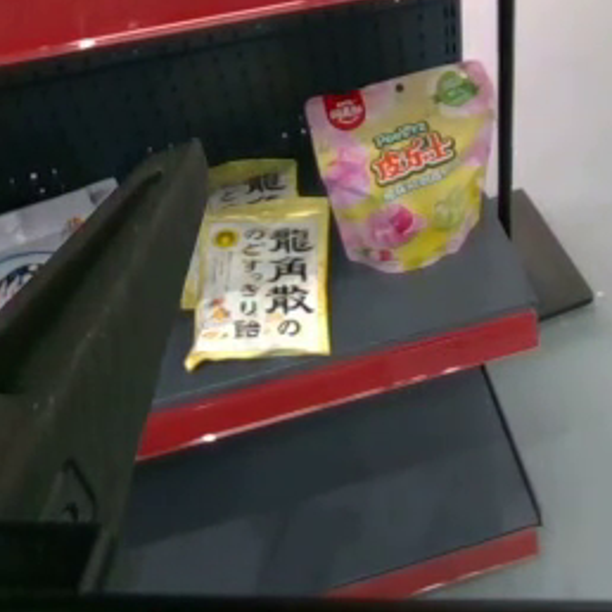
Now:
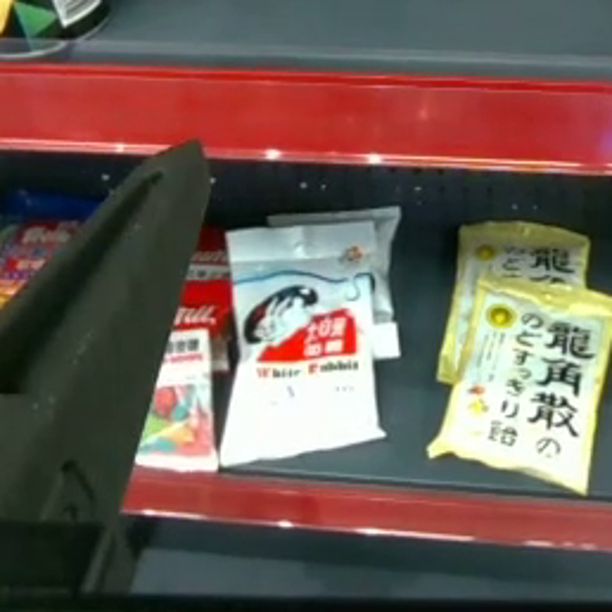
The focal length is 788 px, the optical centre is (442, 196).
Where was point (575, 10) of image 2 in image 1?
out of view
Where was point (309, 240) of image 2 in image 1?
[26, 223]
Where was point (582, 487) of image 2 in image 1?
[325, 349]
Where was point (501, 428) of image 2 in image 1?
[244, 324]
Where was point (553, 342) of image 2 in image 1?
[277, 246]
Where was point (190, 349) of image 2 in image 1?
out of view
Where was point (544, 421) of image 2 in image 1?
[281, 308]
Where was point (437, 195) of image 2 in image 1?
[146, 156]
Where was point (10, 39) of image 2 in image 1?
out of view
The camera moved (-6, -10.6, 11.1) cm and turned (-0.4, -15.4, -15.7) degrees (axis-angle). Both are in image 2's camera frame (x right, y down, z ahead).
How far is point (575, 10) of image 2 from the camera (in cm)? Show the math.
Match in image 1: out of view, so can't triangulate
Depth: about 37.6 cm
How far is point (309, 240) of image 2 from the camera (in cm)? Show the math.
Match in image 1: (26, 223)
Lens distortion: small
With the camera's turn undone = (26, 223) rotated by (0.4, 15.4, 15.7) degrees = (274, 140)
Disparity in y = 140 - 240 = -100 px
Pixels from centre = 140 - 196 = -56 px
Depth = (focal length * move down - pixels from centre * move ahead) / disparity = (788 * (-10.6) - (-56) * 11.1) / (-100) = (-8352.8 - (-621.6)) / (-100) = -7731.2 / (-100) = 77.3 cm
